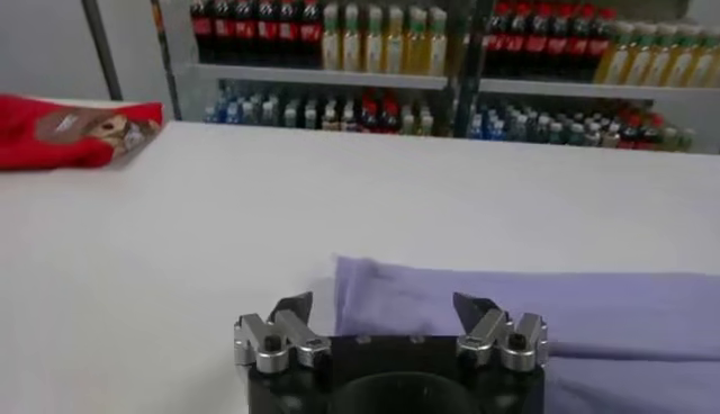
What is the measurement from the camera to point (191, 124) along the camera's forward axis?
57.4 cm

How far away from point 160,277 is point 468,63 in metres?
1.130

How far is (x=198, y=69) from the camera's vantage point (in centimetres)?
126.0

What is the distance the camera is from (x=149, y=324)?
0.260 meters

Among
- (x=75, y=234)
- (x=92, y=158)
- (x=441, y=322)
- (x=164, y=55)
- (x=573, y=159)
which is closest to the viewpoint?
(x=441, y=322)

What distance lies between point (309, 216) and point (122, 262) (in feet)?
0.562

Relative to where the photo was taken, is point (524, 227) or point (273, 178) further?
point (273, 178)

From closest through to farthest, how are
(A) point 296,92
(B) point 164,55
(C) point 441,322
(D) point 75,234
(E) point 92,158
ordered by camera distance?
(C) point 441,322, (D) point 75,234, (E) point 92,158, (B) point 164,55, (A) point 296,92

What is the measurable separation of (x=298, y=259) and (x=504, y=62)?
48.51 inches

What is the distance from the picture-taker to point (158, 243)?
33.6 cm

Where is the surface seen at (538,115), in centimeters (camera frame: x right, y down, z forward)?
(70.3, -38.4, 145.6)

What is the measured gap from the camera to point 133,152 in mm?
488

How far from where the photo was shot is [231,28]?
1.210m

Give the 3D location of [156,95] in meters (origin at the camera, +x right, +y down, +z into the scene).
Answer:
(-1.088, -0.630, 1.971)

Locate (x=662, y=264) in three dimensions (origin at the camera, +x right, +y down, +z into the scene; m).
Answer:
(0.284, 0.049, 0.345)

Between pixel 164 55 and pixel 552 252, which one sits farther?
pixel 164 55

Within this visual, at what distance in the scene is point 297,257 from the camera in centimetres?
32.9

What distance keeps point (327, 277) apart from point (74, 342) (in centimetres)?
17.9

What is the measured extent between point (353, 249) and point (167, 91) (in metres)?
2.030

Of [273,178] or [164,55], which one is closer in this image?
[273,178]

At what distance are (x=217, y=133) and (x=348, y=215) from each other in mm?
286

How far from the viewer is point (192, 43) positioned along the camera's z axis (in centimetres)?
126.2

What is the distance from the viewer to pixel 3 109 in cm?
48.7
